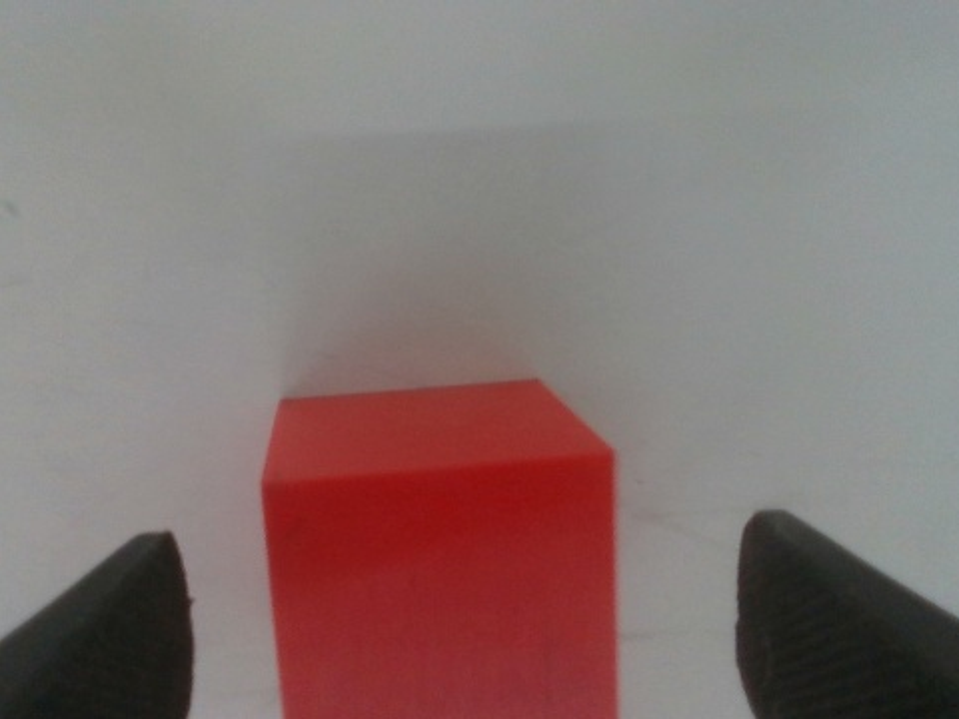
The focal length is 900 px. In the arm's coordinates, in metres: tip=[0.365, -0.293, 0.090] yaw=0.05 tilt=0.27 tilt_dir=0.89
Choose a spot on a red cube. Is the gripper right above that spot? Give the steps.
Red cube: at (438, 544)
Spot straight below the gripper: (454, 554)
Error right in the picture: about -0.003 m
Error up in the picture: about 0.002 m
Picture right, in the arm's axes = (cos(yaw), sin(yaw)) = (cos(0.05), sin(0.05)) = (0.999, 0.050)
Picture up, in the arm's axes = (-sin(yaw), cos(yaw)) = (-0.050, 0.999)
Move = error right * picture right + error up * picture up = -0.003 * (0.999, 0.050) + 0.002 * (-0.050, 0.999) = (-0.003, 0.002) m
New position = tip + move = (0.365, -0.293) + (-0.003, 0.002) = (0.362, -0.291) m
Distance to move = sqrt((-0.003)^2 + 0.002^2) = 0.004 m
Lined up (within 0.02 m)? 0.004 < 0.02, so yes
